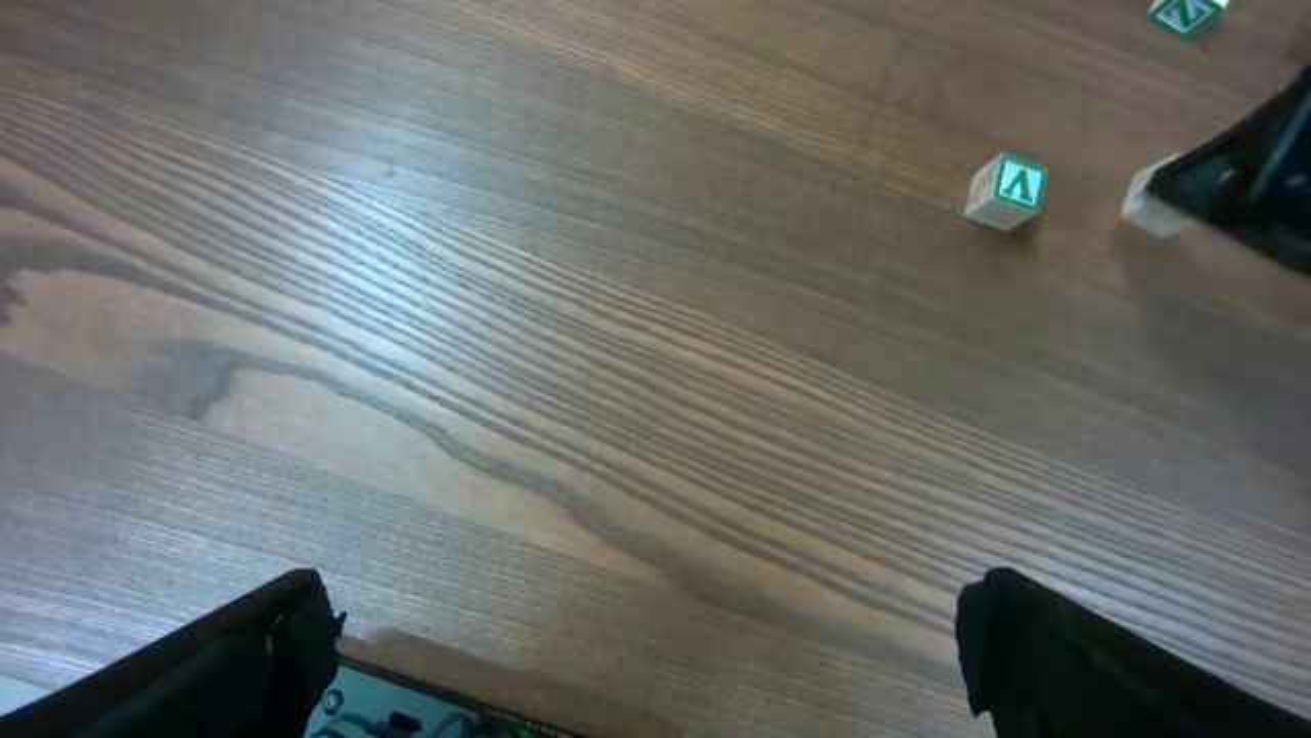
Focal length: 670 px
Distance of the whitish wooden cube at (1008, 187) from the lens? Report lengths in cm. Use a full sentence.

In camera coordinates, the whitish wooden cube at (1008, 187) has a depth of 37 centimeters.

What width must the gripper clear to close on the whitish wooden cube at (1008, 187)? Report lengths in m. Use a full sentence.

To fit around the whitish wooden cube at (1008, 187), the fingers should spread 0.04 meters.

